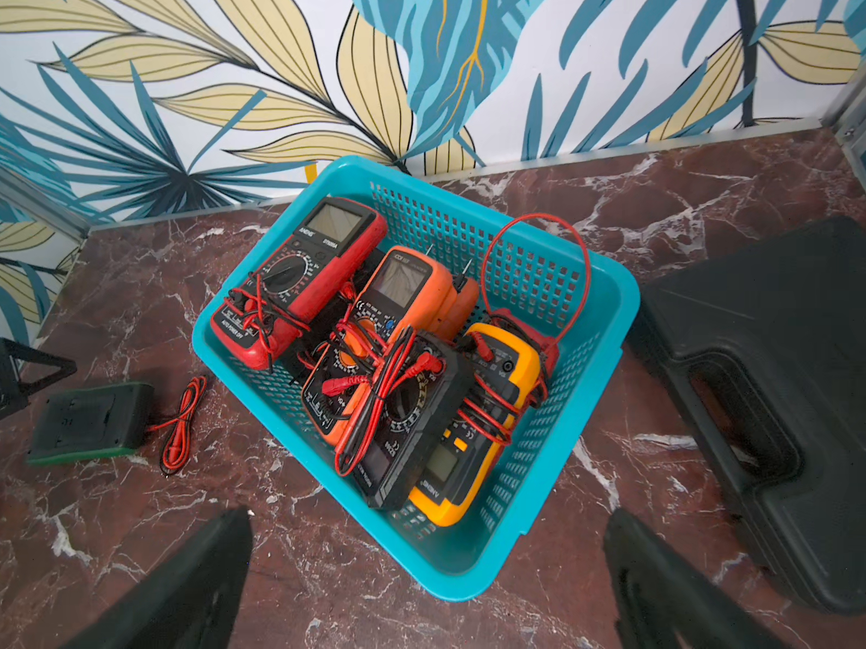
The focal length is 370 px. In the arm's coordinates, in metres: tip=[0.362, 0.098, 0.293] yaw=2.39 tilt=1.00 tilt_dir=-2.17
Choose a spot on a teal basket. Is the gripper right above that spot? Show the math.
Teal basket: pixel (453, 559)
Spot straight below the gripper: (484, 536)
Gap right in the picture ≈ -0.024 m
Gap up in the picture ≈ -0.013 m
Picture right, in the arm's axes = (cos(yaw), sin(yaw)) = (cos(2.39), sin(2.39)) = (-0.731, 0.683)
Picture up, in the arm's axes = (-sin(yaw), cos(yaw)) = (-0.683, -0.731)
Move = gap right × picture right + gap up × picture up = -0.024 × (-0.731, 0.683) + (-0.013) × (-0.683, -0.731) = (0.026, -0.007) m
New position = tip + move = (0.362, 0.098) + (0.026, -0.007) = (0.388, 0.091) m
Length of the move = √(0.026² + (-0.007)²) = 0.027 m
Lined up (within 0.02 m)? 0.027 ≥ 0.02, so no
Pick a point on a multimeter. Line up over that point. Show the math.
Multimeter: pixel (267, 311)
Spot straight below the gripper: (484, 536)
Gap right in the picture ≈ -0.172 m
Gap up in the picture ≈ 0.159 m
Picture right, in the arm's axes = (cos(yaw), sin(yaw)) = (cos(2.39), sin(2.39)) = (-0.731, 0.683)
Picture up, in the arm's axes = (-sin(yaw), cos(yaw)) = (-0.683, -0.731)
Move = gap right × picture right + gap up × picture up = -0.172 × (-0.731, 0.683) + 0.159 × (-0.683, -0.731) = (0.017, -0.234) m
New position = tip + move = (0.362, 0.098) + (0.017, -0.234) = (0.379, -0.136) m
Length of the move = √(0.017² + (-0.234)²) = 0.235 m
Lined up to begin with (within 0.02 m)? 0.235 ≥ 0.02, so no
